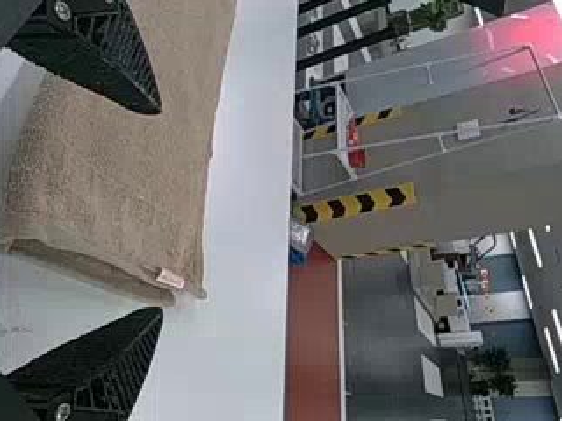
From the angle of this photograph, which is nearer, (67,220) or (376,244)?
(67,220)

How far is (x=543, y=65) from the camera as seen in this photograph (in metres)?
2.149

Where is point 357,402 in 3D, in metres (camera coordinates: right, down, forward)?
(0.622, 1.559, 3.038)

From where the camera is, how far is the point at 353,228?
258.7 cm

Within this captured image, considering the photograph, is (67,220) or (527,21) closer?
(67,220)

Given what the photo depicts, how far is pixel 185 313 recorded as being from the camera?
0.346m

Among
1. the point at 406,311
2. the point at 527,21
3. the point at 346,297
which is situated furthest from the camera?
the point at 406,311

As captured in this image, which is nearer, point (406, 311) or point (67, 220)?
point (67, 220)

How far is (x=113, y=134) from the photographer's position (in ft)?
1.000

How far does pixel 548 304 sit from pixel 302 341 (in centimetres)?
943.5

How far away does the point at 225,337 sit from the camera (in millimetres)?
387

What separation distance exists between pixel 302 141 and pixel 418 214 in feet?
3.177

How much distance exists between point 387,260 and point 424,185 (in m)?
3.024

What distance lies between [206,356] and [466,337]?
9014 mm

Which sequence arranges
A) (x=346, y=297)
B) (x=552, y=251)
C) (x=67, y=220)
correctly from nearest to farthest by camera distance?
(x=67, y=220) → (x=346, y=297) → (x=552, y=251)

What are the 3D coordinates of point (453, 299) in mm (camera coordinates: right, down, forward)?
(3705, 1902, 7861)

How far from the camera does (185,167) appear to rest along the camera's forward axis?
0.371 metres

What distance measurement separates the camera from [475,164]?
204.7 centimetres

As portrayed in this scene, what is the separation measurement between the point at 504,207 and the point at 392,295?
288.7cm

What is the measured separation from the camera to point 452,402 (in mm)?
7891

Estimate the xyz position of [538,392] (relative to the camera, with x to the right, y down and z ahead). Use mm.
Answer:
(7999, 5668, 11142)

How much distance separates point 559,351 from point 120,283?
11.355 m

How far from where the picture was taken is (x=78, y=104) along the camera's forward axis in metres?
0.283
